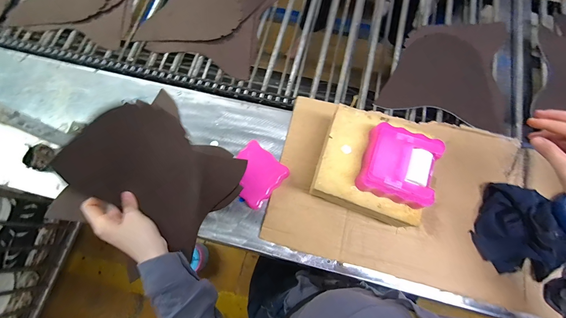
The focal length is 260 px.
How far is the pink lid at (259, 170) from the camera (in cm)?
52.2
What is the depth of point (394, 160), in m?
0.385
